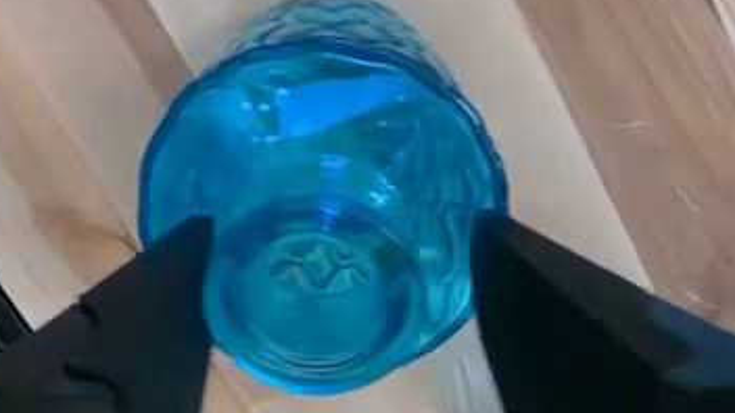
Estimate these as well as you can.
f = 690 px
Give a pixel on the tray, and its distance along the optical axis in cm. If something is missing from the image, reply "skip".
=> skip
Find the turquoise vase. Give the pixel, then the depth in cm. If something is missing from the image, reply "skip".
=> x=322, y=195, 10.4 centimeters
